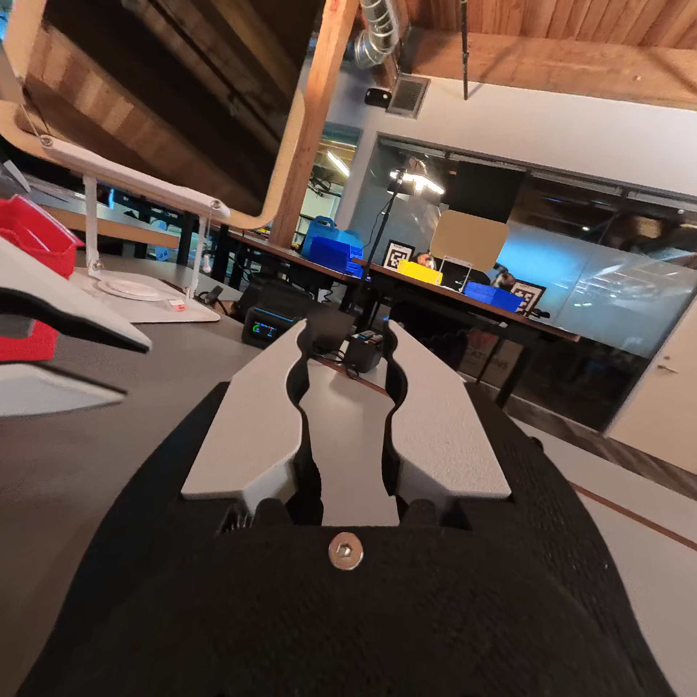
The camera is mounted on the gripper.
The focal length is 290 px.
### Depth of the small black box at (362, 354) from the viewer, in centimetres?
46.2 centimetres

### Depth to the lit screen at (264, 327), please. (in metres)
0.410 metres

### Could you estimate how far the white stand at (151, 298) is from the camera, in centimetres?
43.3 centimetres

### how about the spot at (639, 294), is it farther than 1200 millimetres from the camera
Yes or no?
yes

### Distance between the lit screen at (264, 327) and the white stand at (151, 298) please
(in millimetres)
181 millimetres

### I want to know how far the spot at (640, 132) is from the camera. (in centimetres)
275.9 centimetres

